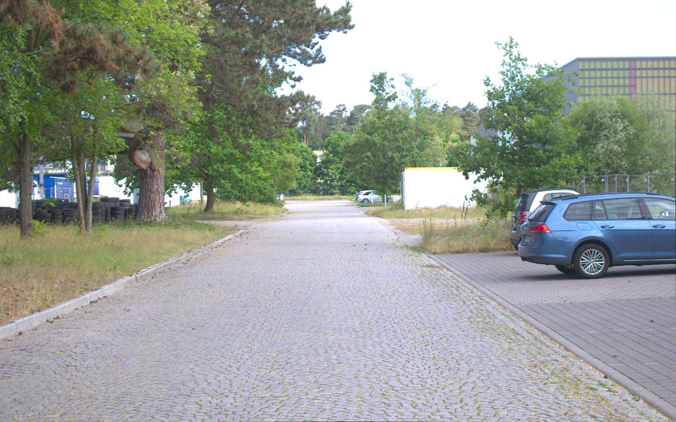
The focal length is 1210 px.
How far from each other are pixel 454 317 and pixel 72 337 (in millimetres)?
4840

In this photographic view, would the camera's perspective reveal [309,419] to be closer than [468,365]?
Yes

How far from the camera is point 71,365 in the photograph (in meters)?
11.1

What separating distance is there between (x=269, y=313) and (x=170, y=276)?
9.03 metres

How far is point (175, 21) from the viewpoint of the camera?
33.7m

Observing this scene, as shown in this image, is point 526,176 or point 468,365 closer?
point 468,365

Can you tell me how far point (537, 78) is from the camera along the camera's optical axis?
32049mm

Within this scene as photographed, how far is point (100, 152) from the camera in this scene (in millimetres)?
31533

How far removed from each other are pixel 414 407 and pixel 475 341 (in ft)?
14.1

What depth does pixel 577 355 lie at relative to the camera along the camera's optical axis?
12.4 meters

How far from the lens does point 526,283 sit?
21.3 metres

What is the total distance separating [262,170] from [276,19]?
1470 inches

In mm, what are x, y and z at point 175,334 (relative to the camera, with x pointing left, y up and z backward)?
(1820, -1441, -13721)

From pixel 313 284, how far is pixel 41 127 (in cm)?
1131

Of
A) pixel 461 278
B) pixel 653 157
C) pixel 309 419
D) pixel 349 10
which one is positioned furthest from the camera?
pixel 653 157

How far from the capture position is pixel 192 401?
9.01 meters

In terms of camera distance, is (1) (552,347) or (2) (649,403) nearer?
(2) (649,403)

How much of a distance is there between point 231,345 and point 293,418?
4.03 m

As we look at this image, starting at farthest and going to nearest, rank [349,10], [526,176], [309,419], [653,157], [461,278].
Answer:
1. [653,157]
2. [349,10]
3. [526,176]
4. [461,278]
5. [309,419]

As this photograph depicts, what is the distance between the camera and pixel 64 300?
654 inches

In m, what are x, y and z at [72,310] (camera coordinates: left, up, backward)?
(3.54, -1.39, -16.21)

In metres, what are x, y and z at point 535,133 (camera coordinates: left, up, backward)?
(-5.27, 1.93, -31.76)

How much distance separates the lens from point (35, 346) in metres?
12.4
